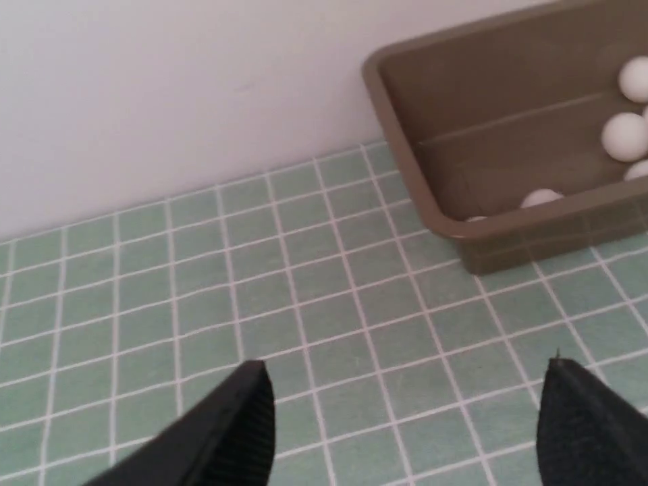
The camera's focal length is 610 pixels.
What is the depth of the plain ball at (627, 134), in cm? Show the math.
Real size ≈ 4.1 cm
Edges: (627, 113), (627, 161)
Size in pixels = 161 − 113 = 48 px
Depth = focal length × real size / size in pixels = 610 × 4.1 / 48 = 52.1 cm
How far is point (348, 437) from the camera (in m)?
0.406
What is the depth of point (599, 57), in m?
0.564
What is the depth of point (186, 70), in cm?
49.8
